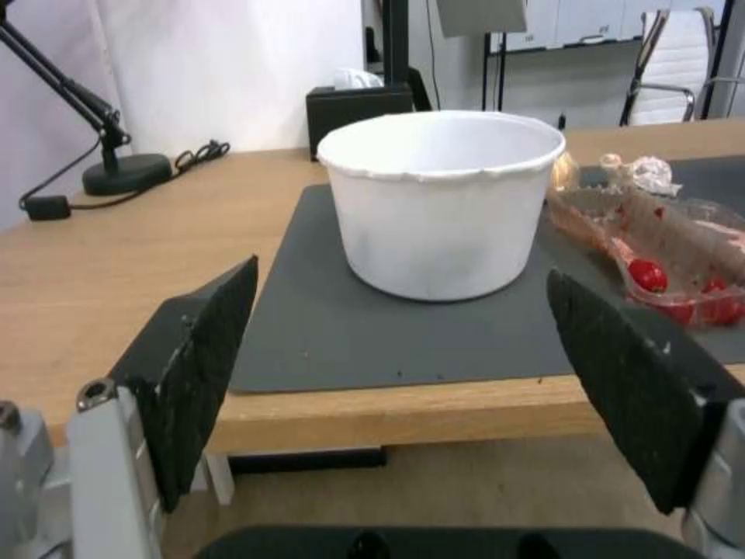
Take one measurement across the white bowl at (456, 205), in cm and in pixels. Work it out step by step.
Real size ≈ 18.1 cm
Edge pixels: (335, 205), (541, 205)
Size in pixels = 541 − 335 = 206 px
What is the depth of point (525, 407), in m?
0.243
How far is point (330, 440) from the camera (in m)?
0.257
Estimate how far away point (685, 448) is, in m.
0.074
